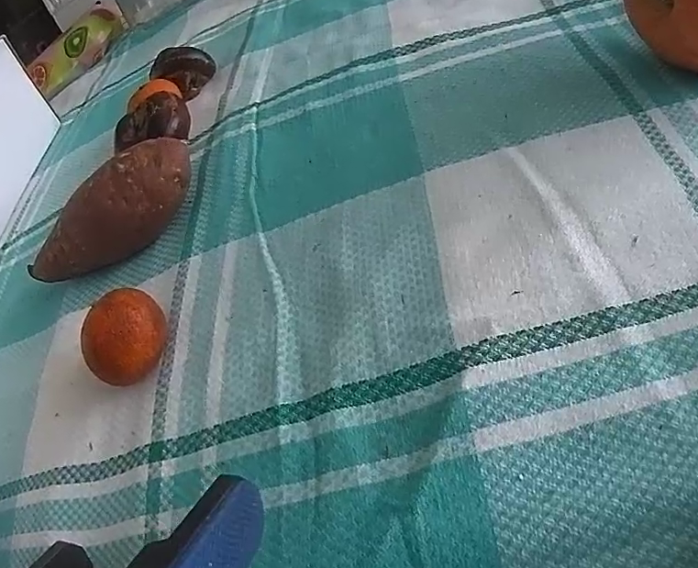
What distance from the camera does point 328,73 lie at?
27.1 cm

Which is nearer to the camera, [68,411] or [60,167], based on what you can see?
[68,411]

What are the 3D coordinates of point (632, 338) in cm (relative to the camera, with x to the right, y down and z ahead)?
(6.8, 1.3, 12.5)

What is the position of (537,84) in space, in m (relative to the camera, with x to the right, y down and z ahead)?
(0.071, -0.079, 0.203)

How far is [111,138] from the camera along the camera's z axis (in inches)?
13.90

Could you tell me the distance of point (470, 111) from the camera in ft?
0.678

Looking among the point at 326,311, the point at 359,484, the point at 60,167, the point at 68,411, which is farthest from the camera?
the point at 60,167

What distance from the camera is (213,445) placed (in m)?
0.157

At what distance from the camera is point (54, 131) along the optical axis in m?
0.427

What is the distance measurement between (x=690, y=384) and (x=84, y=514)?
0.185 meters

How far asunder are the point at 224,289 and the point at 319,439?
2.95 inches

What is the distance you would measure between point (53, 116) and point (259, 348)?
38.5 centimetres

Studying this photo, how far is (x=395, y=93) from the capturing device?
0.773ft

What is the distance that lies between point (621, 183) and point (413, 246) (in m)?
0.067

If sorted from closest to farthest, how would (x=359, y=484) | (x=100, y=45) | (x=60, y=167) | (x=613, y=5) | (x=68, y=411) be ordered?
1. (x=359, y=484)
2. (x=68, y=411)
3. (x=613, y=5)
4. (x=60, y=167)
5. (x=100, y=45)

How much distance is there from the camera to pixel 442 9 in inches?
10.89

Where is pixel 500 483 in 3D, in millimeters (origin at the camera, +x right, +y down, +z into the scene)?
(32, 45, 117)

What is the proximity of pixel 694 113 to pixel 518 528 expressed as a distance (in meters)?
0.151

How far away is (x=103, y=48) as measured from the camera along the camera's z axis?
517mm

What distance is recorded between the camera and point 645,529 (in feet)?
0.316

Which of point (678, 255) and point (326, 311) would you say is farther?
point (326, 311)

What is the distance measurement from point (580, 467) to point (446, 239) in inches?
3.18

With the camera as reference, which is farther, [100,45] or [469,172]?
[100,45]
